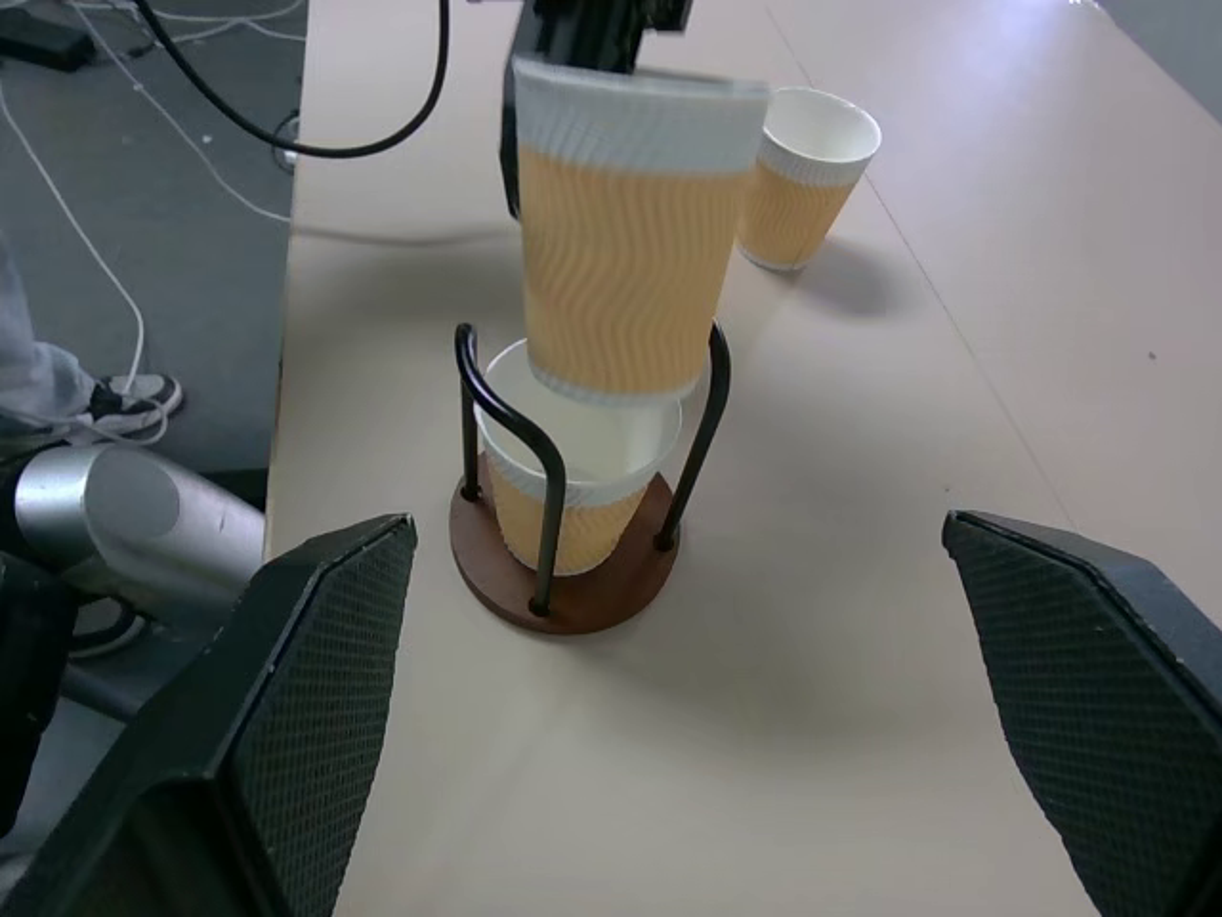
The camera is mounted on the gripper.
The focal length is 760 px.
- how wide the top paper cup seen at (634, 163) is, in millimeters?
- Somewhere near 55 millimeters.
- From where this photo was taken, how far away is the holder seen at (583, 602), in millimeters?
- Close to 315 millimeters.
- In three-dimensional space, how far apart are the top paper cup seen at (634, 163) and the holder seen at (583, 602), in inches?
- 7.5 inches or so.
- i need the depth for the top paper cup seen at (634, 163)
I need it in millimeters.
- Its depth is about 174 millimeters.
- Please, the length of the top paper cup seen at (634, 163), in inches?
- 3.5 inches or so.
